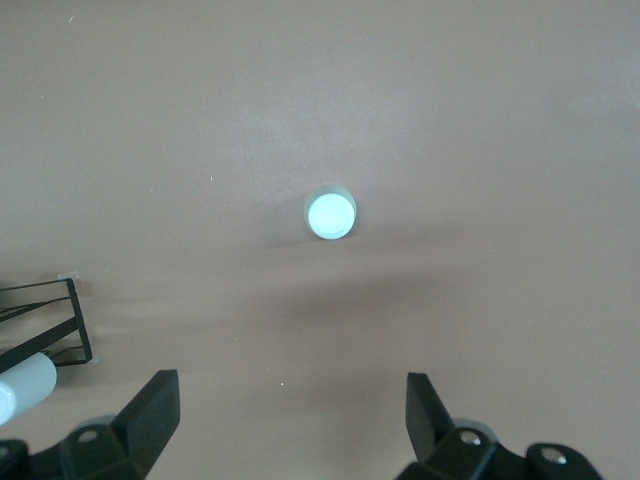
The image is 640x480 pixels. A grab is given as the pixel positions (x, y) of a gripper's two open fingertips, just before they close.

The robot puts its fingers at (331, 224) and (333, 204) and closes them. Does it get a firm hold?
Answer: No

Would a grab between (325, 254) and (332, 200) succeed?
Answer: No

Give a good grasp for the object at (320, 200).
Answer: [[301, 220], [359, 208]]

